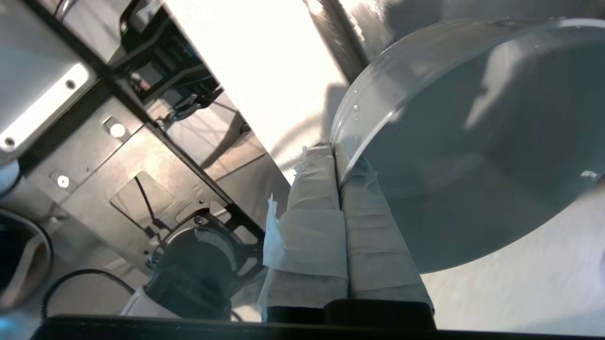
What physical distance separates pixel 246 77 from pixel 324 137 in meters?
0.09

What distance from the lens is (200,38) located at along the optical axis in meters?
0.26

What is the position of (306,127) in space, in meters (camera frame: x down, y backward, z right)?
(-0.041, -0.287, 0.002)

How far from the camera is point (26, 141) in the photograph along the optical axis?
34.7cm

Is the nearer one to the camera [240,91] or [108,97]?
[240,91]

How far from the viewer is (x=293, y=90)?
272mm

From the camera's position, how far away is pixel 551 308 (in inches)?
13.91

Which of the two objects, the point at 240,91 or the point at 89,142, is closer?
the point at 240,91

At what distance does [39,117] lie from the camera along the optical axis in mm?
333

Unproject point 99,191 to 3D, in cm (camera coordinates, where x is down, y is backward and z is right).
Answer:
(2.4, -37.1, -25.1)

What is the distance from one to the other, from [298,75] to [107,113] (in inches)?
9.49

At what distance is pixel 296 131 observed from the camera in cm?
28.9

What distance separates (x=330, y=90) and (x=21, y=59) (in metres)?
0.32

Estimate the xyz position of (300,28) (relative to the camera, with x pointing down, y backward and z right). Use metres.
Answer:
(-0.116, -0.247, -0.002)

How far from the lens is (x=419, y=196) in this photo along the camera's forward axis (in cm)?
19.8

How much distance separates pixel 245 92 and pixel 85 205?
0.26 metres

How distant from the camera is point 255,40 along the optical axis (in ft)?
0.84

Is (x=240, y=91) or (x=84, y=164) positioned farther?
(x=84, y=164)

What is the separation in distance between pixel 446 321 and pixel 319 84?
32.6 cm

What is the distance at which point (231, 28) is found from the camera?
0.25 m

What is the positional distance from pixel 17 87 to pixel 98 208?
0.15 meters
